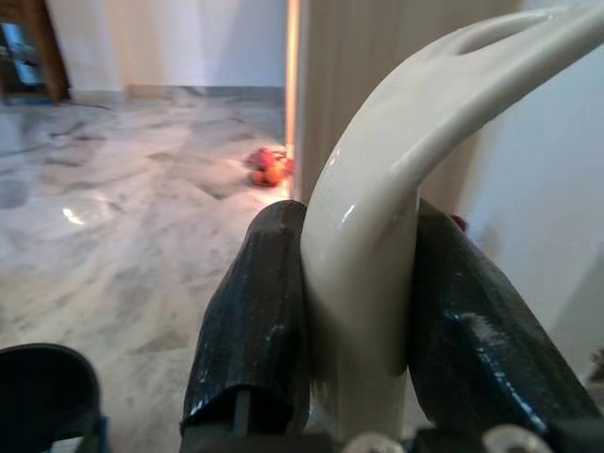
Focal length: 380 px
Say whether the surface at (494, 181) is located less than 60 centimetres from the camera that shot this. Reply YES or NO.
NO.

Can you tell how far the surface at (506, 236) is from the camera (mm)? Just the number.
906

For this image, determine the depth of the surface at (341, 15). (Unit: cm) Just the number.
84.9

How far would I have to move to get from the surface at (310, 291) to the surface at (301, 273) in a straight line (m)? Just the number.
0.003

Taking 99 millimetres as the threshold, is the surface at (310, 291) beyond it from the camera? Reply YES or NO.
NO.

